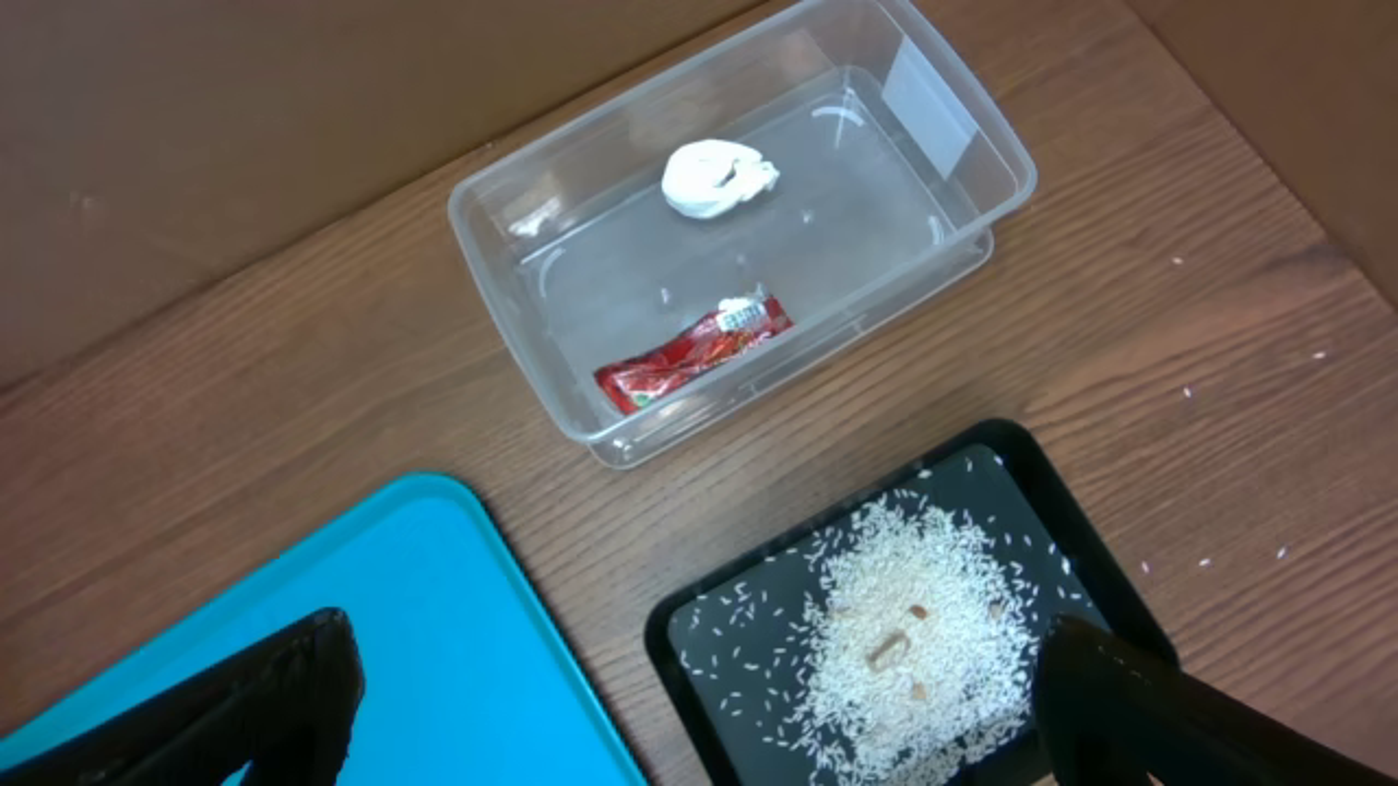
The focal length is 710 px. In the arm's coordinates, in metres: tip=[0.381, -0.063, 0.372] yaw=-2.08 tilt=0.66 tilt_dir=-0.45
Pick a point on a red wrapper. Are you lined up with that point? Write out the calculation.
Red wrapper: pixel (750, 317)
Spot straight below the gripper: (722, 575)
Gap right in the image ~ 0.020 m
Gap up in the image ~ 0.173 m
Image right, in the arm's axes = (cos(yaw), sin(yaw)) = (cos(-2.08), sin(-2.08)) = (-0.487, -0.873)
Image up, in the arm's axes = (-sin(yaw), cos(yaw)) = (0.873, -0.487)
Move = gap right * image right + gap up * image up = 0.020 * (-0.487, -0.873) + 0.173 * (0.873, -0.487) = (0.141, -0.102) m
New position = tip + move = (0.381, -0.063) + (0.141, -0.102) = (0.522, -0.165) m
Length of the move = sqrt(0.141**2 + (-0.102)**2) = 0.174 m
Lined up (within 0.02 m)? 0.174 >= 0.02, so no
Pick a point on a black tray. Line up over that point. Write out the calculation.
Black tray: pixel (992, 479)
Spot straight below the gripper: (722, 575)
Gap right in the image ~ 0.180 m
Gap up in the image ~ 0.063 m
Image right, in the arm's axes = (cos(yaw), sin(yaw)) = (cos(-2.08), sin(-2.08)) = (-0.487, -0.873)
Image up, in the arm's axes = (-sin(yaw), cos(yaw)) = (0.873, -0.487)
Move = gap right * image right + gap up * image up = 0.180 * (-0.487, -0.873) + 0.063 * (0.873, -0.487) = (-0.033, -0.188) m
New position = tip + move = (0.381, -0.063) + (-0.033, -0.188) = (0.348, -0.251) m
Length of the move = sqrt((-0.033)**2 + (-0.188)**2) = 0.191 m
Lined up before moving (within 0.02 m)? 0.191 >= 0.02, so no
